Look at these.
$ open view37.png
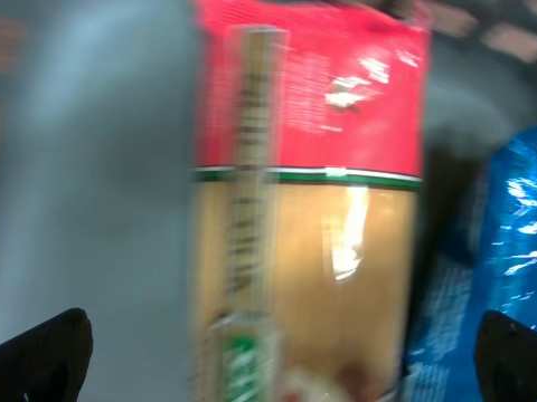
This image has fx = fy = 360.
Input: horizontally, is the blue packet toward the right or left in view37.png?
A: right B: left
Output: A: right
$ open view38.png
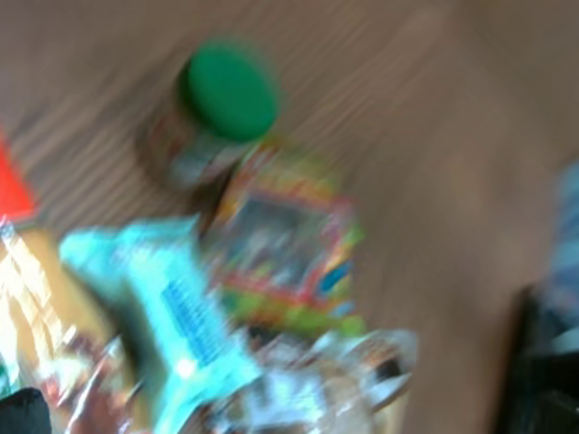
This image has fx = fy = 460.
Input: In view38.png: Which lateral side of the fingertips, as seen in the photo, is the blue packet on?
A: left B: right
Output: A: left
